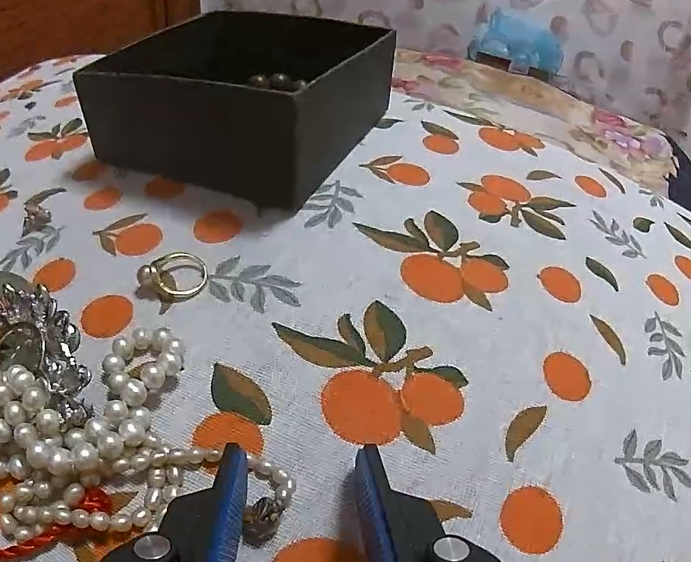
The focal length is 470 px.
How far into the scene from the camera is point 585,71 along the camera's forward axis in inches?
65.37

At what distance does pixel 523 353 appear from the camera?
16.0 cm

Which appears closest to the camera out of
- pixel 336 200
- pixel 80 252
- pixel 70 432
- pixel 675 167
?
pixel 70 432

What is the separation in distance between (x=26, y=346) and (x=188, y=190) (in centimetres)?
11.2

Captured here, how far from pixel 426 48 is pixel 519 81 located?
844 mm

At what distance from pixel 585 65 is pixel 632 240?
74.82 inches

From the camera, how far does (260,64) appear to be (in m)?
0.284

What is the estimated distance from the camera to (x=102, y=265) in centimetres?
17.5

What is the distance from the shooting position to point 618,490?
124mm

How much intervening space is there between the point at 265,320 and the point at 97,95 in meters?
0.146

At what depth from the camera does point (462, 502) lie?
0.120 m

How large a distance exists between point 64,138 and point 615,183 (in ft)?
1.151

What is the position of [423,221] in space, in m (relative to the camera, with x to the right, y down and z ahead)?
(0.035, -0.027, 0.208)

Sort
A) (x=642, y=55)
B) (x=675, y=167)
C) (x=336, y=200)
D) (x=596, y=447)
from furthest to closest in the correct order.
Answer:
(x=642, y=55) > (x=675, y=167) > (x=336, y=200) > (x=596, y=447)

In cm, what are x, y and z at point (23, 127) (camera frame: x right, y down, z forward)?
(-23.1, -12.4, 27.3)

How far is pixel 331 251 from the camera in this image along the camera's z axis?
0.188 meters

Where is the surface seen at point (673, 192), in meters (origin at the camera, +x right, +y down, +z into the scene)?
(0.803, -0.245, 0.927)

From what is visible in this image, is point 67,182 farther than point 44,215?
Yes

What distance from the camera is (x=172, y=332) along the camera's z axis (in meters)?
0.154

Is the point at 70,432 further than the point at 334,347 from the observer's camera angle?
No

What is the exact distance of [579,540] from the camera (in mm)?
112

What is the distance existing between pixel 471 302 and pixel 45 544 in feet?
0.546

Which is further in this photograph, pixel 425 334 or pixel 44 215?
pixel 44 215
